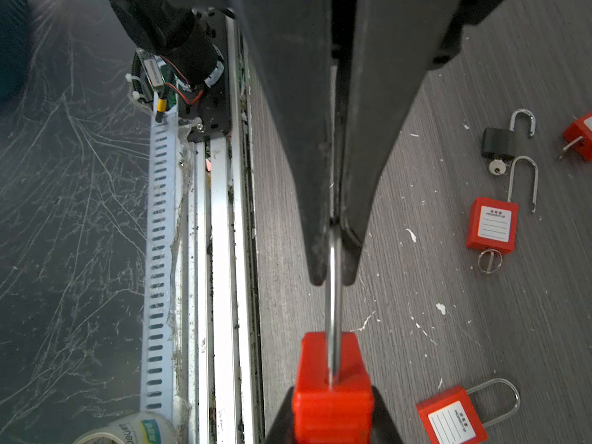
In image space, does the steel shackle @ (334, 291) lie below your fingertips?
No.
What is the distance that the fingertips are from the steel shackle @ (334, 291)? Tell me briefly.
Measured from the fingertips, the steel shackle @ (334, 291) is 0.040 m away.
